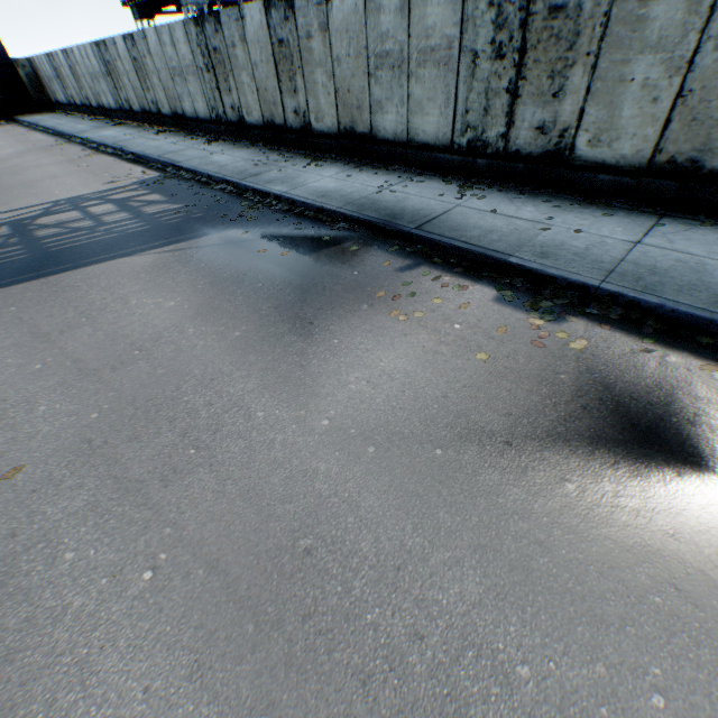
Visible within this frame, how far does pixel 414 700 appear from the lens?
1.92 m

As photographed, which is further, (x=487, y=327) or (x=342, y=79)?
(x=342, y=79)

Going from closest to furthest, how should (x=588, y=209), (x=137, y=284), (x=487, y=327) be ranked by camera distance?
(x=487, y=327) < (x=137, y=284) < (x=588, y=209)

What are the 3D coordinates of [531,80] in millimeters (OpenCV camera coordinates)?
(3000, -4857, 6254)

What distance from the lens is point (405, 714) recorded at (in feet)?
6.18

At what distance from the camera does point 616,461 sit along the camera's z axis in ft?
9.37

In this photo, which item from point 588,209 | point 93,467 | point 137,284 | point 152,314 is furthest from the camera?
point 588,209

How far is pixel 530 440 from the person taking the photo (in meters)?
3.06

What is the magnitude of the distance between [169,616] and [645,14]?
867 cm

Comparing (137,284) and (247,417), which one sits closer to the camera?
(247,417)

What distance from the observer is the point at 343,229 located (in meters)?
6.82

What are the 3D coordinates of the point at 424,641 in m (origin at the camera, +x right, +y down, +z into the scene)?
(0.38, 1.65, 2.10)

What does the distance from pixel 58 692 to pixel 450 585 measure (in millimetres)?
2364

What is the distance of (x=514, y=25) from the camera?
6.03 metres

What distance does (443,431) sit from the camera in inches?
126

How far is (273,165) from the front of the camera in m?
10.2

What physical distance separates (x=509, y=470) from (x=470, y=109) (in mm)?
7375

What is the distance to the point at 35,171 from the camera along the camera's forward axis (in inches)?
516

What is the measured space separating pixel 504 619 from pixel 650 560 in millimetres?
1063

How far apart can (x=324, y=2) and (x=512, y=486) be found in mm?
10818

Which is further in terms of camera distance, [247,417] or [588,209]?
[588,209]

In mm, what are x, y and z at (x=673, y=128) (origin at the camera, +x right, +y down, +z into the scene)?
(4681, -3429, 5340)

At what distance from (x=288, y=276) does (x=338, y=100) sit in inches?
261
